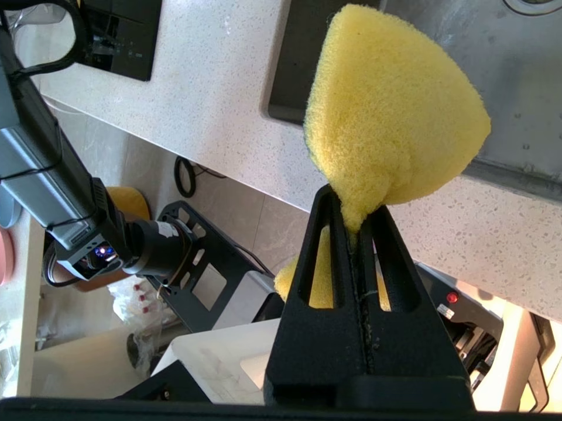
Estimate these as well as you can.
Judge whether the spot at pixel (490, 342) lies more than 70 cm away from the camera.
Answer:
Yes
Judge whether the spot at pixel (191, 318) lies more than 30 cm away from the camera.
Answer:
Yes
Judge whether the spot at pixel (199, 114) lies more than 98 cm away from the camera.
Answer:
No
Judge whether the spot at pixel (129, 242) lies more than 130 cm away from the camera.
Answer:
No
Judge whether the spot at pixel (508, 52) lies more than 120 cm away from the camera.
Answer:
No
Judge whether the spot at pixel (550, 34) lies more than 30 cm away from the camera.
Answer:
Yes
